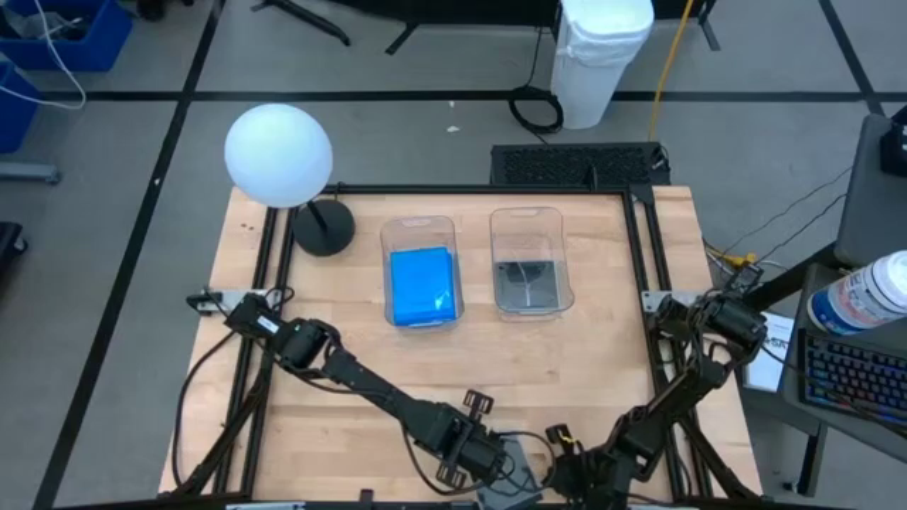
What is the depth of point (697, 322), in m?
0.678
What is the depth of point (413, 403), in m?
0.710
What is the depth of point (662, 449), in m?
0.723
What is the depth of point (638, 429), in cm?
73.0
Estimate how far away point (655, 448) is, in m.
0.728
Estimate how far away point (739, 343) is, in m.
0.652
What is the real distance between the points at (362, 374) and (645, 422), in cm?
45.8
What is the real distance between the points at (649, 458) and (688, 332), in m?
0.268
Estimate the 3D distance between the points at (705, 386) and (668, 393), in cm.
6.5
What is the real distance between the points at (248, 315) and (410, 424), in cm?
40.7
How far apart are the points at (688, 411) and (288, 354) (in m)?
0.619
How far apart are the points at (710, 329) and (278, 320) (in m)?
0.705
